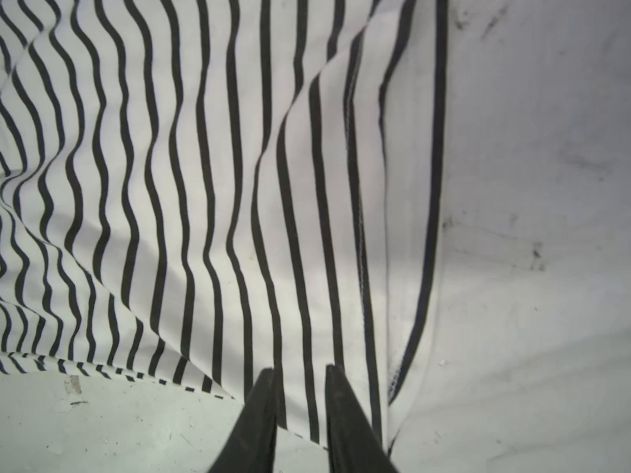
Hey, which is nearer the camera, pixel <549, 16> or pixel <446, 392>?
pixel <549, 16>
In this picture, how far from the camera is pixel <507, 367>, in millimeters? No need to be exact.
around 145 millimeters
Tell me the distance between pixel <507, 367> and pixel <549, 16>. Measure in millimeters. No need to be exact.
around 153 millimeters
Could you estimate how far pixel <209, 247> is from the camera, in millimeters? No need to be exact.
around 160 millimeters
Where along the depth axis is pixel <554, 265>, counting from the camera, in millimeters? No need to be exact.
around 133 millimeters
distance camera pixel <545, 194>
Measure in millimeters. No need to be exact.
around 129 millimeters
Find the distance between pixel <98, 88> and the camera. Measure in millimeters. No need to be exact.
around 154 millimeters
